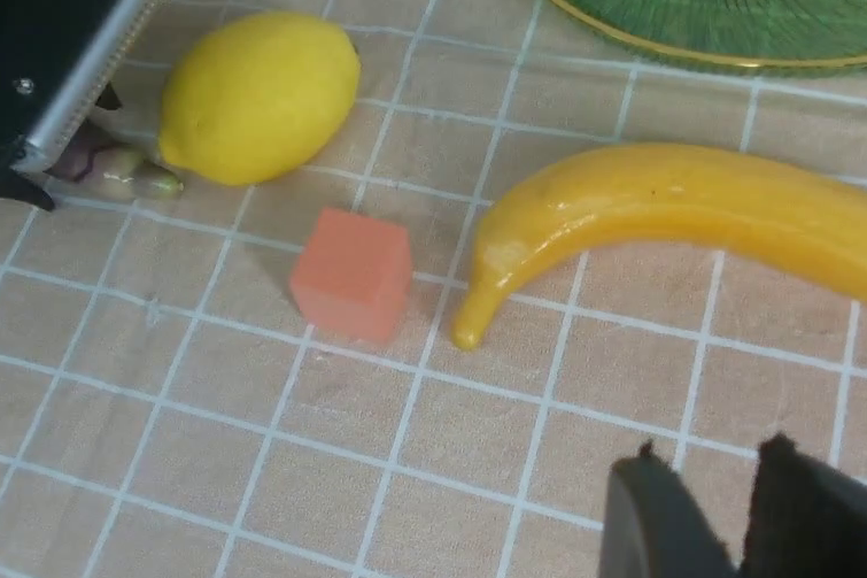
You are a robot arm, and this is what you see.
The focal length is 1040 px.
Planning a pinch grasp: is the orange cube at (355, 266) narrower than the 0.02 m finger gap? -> no
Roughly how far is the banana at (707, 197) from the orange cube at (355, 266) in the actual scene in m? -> 0.129 m
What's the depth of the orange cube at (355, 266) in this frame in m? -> 0.387 m
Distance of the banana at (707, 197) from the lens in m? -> 0.376 m
